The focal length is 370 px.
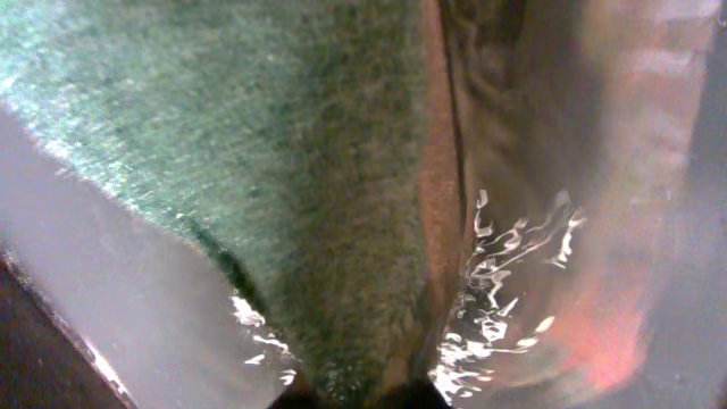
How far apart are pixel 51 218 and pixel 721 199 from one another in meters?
0.14

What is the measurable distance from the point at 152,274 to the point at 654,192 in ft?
0.37

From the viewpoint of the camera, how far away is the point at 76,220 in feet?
0.27

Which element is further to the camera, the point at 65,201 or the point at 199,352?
the point at 199,352

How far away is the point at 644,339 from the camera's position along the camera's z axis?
0.09 meters

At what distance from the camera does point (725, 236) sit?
0.07m

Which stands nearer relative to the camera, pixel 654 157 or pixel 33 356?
pixel 654 157

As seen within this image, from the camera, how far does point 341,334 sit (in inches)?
3.04

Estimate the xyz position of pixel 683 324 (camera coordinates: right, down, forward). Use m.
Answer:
(0.076, 0.029, 0.086)

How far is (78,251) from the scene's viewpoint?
86mm

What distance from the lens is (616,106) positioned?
6.7cm

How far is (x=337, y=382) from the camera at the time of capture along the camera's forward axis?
2.58 inches

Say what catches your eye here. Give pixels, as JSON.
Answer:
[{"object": "sponge", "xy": [285, 170]}]

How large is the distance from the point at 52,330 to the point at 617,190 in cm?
14.1

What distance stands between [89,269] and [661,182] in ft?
0.42

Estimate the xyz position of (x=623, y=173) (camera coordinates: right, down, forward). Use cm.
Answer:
(5.3, -0.6, 7.3)

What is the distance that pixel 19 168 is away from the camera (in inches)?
3.01
